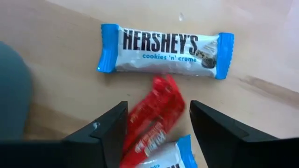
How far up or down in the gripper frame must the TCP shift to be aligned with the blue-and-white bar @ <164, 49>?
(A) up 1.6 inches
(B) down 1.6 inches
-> (A)
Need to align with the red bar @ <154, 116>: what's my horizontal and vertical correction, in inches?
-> left 0.3 inches / down 0.1 inches
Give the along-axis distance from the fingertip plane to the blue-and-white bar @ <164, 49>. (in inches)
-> 0.3 inches
